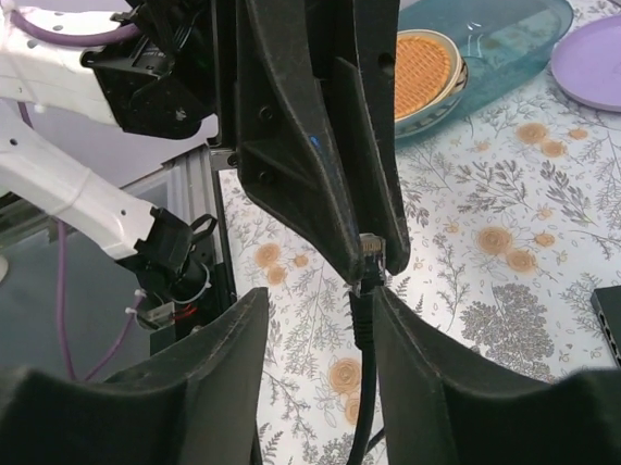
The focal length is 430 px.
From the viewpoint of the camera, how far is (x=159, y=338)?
1.962 feet

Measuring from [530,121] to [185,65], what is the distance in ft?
1.665

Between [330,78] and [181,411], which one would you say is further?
[330,78]

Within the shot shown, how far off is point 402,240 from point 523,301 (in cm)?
36.7

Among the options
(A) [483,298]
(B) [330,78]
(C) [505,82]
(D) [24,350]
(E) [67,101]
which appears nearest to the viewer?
(B) [330,78]

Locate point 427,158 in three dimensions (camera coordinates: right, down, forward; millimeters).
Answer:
(170, -108, 615)

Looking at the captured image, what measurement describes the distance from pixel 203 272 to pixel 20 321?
373mm

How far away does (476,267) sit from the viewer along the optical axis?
1.620 ft

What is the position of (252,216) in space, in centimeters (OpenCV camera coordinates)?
(-8.9, -2.4, 66.9)

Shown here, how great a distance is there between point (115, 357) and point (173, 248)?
20.9 centimetres

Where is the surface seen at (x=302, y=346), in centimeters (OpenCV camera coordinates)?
(-0.9, 13.8, 51.5)

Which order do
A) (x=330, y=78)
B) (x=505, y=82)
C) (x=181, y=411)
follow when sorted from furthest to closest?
(x=505, y=82), (x=330, y=78), (x=181, y=411)

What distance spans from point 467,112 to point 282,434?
0.509 metres

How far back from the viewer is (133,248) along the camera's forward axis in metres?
0.486

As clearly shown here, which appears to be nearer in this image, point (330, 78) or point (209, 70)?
point (330, 78)

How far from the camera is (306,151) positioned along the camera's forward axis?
0.153 metres

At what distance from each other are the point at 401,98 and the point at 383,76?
1.655ft

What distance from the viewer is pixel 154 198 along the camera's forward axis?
2.588ft

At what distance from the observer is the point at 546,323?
43.2 centimetres

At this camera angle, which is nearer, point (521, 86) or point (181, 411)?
point (181, 411)

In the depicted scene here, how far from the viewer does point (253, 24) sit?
0.149 m

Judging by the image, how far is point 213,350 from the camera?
0.291ft

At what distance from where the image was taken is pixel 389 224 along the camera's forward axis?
0.505ft
